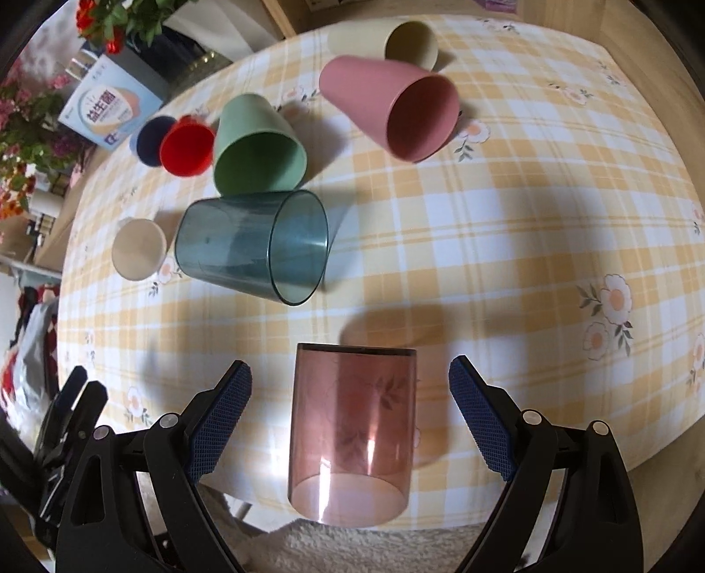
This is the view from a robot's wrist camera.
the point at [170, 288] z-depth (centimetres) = 23.2
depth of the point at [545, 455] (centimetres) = 5.1
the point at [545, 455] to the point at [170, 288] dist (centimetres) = 30.0
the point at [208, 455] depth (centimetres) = 7.0
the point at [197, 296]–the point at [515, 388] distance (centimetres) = 26.1
